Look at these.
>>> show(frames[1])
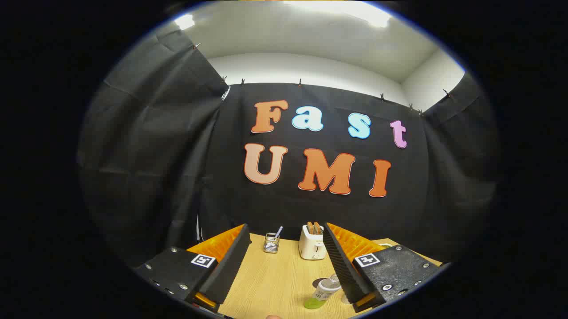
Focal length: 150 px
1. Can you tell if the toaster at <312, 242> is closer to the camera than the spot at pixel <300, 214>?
Yep
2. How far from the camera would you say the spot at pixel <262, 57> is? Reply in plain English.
Along the camera's viewing axis, the spot at pixel <262, 57> is 149.1cm out.
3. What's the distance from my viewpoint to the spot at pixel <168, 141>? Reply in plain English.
The camera's distance to the spot at pixel <168, 141> comes out to 62.5cm.
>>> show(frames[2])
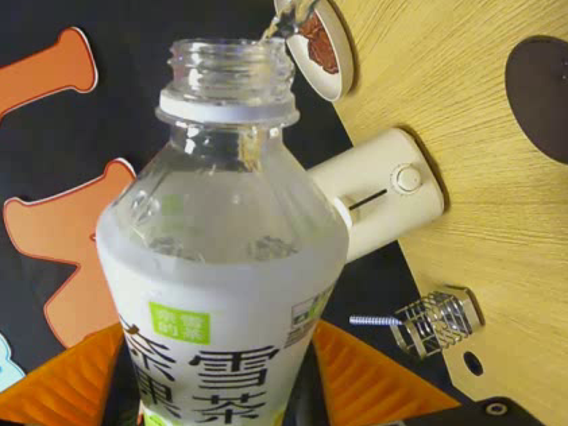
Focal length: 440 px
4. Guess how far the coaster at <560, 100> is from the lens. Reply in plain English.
The coaster at <560, 100> lies at roughly 24.6cm from the camera.
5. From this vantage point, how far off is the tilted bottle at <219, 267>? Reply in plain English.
The estimated depth of the tilted bottle at <219, 267> from the camera is 8.6cm.
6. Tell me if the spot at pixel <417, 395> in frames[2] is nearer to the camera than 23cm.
Yep
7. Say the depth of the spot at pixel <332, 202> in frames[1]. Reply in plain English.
The estimated depth of the spot at pixel <332, 202> in frames[1] from the camera is 88.9cm.
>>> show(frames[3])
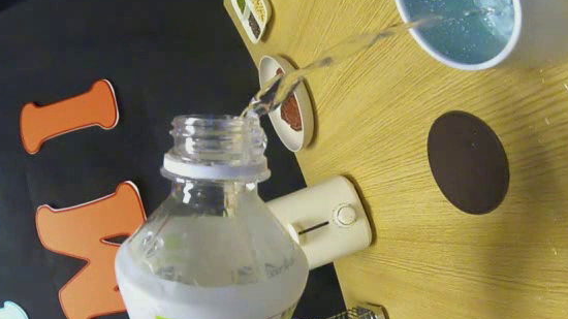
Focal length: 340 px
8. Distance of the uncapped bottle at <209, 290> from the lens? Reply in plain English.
The camera is separated from the uncapped bottle at <209, 290> by 7.7cm.
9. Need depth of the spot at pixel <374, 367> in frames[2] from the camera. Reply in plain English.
Relative to the camera, the spot at pixel <374, 367> in frames[2] sits at a depth of 11.8cm.
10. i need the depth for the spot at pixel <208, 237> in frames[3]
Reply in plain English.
In camera coordinates, the spot at pixel <208, 237> in frames[3] has a depth of 8.6cm.
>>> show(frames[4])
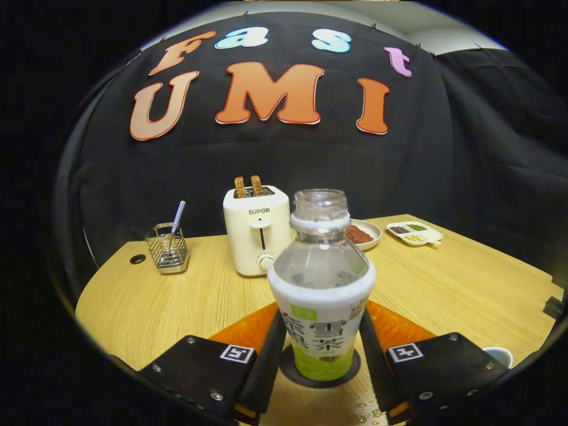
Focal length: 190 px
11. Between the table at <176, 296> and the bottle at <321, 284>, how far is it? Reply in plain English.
The segment joining the bottle at <321, 284> and the table at <176, 296> has a length of 32.0cm.
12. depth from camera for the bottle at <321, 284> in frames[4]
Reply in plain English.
In camera coordinates, the bottle at <321, 284> in frames[4] has a depth of 8.2cm.
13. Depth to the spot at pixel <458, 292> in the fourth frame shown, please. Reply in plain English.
The camera sees the spot at pixel <458, 292> in the fourth frame shown at a depth of 20.8cm.
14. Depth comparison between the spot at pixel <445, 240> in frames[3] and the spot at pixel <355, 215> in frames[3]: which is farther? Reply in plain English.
Of the spot at pixel <445, 240> in frames[3] and the spot at pixel <355, 215> in frames[3], the one farther from the camera is the spot at pixel <355, 215> in frames[3].
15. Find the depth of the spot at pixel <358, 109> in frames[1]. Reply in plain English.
The spot at pixel <358, 109> in frames[1] is at a depth of 109.6cm.
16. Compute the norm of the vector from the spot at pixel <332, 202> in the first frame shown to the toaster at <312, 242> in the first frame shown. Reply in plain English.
Measured in 3D, the distance from the spot at pixel <332, 202> in the first frame shown to the toaster at <312, 242> in the first frame shown is 41.4cm.
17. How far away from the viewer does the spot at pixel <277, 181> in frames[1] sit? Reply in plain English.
By my estimate, the spot at pixel <277, 181> in frames[1] is 94.3cm from the camera.
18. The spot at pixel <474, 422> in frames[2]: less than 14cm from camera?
Yep
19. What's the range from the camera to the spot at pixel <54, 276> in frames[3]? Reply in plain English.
The spot at pixel <54, 276> in frames[3] sits 67.0cm from the camera.
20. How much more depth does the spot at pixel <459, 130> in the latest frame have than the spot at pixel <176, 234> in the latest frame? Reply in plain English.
The front-to-back separation from the spot at pixel <176, 234> in the latest frame back to the spot at pixel <459, 130> in the latest frame is 31.1cm.
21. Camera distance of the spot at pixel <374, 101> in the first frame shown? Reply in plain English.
The image puts the spot at pixel <374, 101> in the first frame shown at a depth of 113.2cm.
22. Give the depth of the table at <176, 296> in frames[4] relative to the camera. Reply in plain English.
Seen from the camera, the table at <176, 296> in frames[4] lies at a depth of 27.9cm.
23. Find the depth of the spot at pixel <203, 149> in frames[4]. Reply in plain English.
The spot at pixel <203, 149> in frames[4] has a depth from the camera of 54.1cm.
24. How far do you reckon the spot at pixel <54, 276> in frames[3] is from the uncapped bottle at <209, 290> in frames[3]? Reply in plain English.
The distance of the spot at pixel <54, 276> in frames[3] from the uncapped bottle at <209, 290> in frames[3] is about 87.1cm.
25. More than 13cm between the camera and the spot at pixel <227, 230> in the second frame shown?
Nope
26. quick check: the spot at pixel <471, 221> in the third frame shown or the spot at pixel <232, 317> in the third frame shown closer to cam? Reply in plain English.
Between the spot at pixel <471, 221> in the third frame shown and the spot at pixel <232, 317> in the third frame shown, the one that comes first in depth is the spot at pixel <232, 317> in the third frame shown.
